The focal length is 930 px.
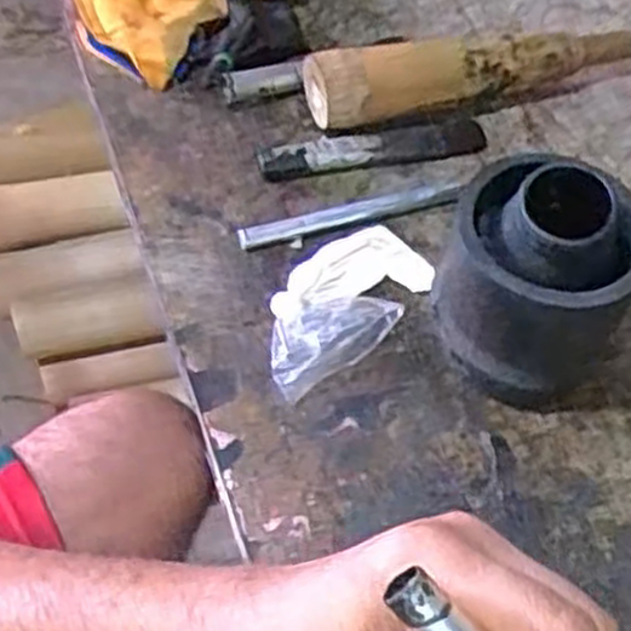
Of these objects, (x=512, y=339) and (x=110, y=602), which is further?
(x=512, y=339)

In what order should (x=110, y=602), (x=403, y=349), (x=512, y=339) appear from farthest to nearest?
(x=403, y=349) → (x=512, y=339) → (x=110, y=602)

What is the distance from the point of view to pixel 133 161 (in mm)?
622

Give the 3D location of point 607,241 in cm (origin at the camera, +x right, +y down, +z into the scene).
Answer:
(14.6, -3.7, 46.0)

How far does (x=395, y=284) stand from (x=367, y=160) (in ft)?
0.314

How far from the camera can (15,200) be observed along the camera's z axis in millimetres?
1123

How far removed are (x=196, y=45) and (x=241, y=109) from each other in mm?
55

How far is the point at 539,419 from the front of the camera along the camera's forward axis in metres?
0.531

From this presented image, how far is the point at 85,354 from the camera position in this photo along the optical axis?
1.042 m

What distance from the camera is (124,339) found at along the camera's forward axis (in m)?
1.034

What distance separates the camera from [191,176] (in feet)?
2.046

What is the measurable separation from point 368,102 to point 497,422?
23.1 cm

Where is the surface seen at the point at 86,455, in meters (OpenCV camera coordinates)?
(-0.131, 0.082, 0.548)

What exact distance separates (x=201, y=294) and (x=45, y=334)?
20.03 inches

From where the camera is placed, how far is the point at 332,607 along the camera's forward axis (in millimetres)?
245

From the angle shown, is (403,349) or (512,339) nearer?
(512,339)

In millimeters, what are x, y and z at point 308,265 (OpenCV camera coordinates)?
(-3, -29, 569)

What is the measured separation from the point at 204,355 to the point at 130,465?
80 mm

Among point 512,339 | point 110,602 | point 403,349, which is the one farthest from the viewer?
point 403,349

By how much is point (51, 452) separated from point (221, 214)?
0.177m

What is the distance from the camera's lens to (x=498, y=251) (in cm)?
48.0

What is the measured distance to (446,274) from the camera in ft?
1.688
